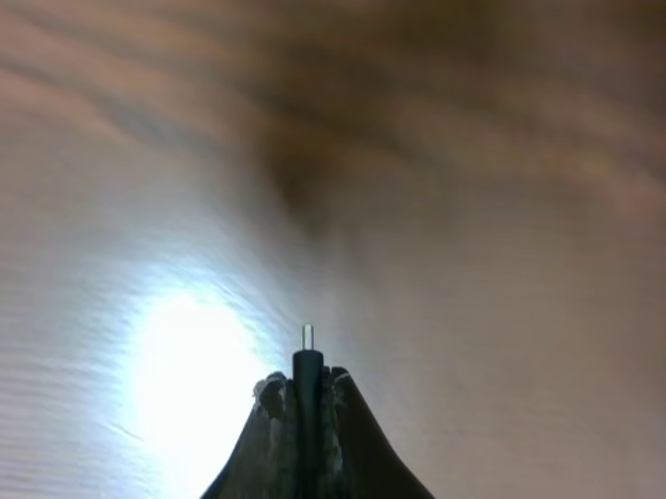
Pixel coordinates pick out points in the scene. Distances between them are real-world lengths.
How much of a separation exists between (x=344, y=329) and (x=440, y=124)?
0.245 ft

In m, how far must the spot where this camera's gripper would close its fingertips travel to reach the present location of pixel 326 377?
0.012

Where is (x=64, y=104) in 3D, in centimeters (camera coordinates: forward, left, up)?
(13.1, 8.3, 4.5)

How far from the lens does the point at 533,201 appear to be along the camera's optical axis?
0.155 metres

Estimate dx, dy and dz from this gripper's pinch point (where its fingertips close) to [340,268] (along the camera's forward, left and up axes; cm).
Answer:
(5.7, -1.0, 2.8)

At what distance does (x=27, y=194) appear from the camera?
0.444 ft

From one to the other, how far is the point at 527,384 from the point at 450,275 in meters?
0.052

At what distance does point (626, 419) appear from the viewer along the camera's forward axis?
17.7 centimetres

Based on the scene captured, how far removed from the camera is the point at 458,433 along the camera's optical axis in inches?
6.71

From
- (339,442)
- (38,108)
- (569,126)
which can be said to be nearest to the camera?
(339,442)

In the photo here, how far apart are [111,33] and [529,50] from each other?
128mm

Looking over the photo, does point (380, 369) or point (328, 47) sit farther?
point (380, 369)

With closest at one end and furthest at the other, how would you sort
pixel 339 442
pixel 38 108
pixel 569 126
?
pixel 339 442, pixel 38 108, pixel 569 126

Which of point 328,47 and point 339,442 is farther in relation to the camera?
point 328,47

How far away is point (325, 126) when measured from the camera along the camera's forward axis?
14.2 cm

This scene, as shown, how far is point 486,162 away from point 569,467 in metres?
0.122

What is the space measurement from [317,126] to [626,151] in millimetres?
102

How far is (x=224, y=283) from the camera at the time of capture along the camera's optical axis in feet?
0.487

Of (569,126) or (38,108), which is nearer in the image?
(38,108)

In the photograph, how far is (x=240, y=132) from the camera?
5.47 inches

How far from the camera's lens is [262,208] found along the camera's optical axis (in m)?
0.145

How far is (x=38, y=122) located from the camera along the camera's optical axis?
0.132 m

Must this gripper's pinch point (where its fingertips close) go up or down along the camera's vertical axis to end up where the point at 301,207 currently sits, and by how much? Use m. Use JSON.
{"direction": "up", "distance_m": 0.048}

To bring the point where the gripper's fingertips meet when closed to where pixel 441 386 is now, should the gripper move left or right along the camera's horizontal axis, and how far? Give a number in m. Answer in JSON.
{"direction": "right", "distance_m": 0.047}

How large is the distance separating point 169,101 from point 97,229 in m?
0.047

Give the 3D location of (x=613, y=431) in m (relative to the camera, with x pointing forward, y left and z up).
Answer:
(0.177, -0.105, -0.068)

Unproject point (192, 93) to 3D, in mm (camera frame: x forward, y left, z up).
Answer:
(135, 43, 48)
